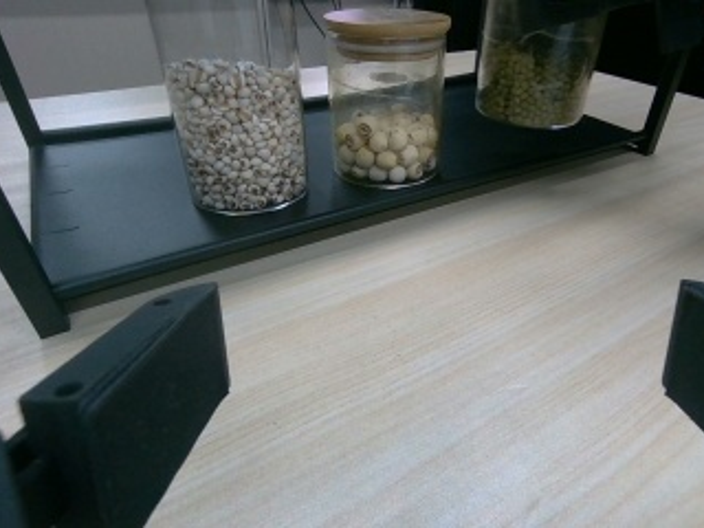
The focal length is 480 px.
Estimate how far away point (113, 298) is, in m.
0.204
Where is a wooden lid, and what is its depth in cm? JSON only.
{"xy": [381, 23], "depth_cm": 23.9}
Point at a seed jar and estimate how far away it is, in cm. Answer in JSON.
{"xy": [542, 34], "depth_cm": 25.8}
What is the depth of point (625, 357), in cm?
18.5
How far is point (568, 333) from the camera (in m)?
0.195
